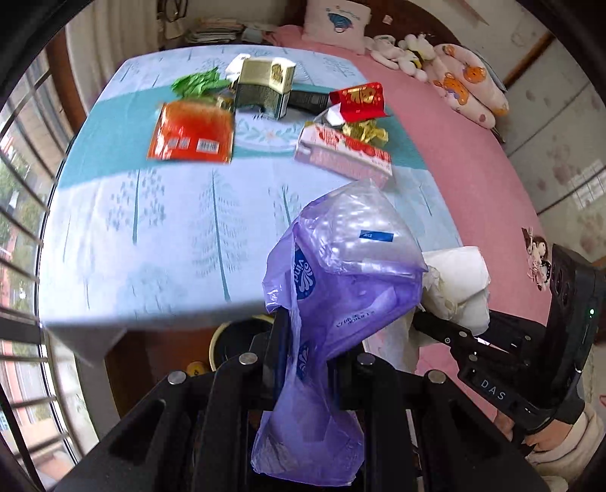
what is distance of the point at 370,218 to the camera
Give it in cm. 10.0
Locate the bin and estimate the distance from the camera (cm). 231,341, 69.1 centimetres
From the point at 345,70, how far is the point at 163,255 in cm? 66.7
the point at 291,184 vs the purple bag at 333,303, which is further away point at 291,184
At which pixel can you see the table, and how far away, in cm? 152,242, 22.5 centimetres
